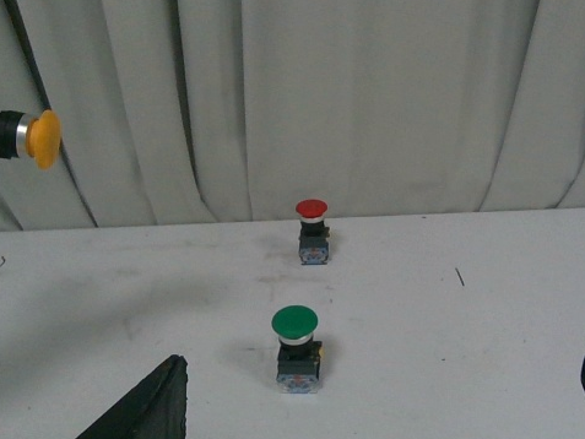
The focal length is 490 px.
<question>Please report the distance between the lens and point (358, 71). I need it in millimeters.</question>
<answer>Roughly 586 mm from the viewpoint.</answer>
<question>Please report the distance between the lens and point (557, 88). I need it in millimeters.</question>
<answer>Roughly 580 mm from the viewpoint.</answer>
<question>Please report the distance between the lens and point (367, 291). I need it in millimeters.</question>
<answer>Roughly 552 mm from the viewpoint.</answer>
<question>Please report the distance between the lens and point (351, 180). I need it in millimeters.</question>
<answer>Roughly 674 mm from the viewpoint.</answer>
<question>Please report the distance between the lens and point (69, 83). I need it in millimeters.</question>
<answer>Roughly 610 mm from the viewpoint.</answer>
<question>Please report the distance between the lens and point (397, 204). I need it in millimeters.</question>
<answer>Roughly 694 mm from the viewpoint.</answer>
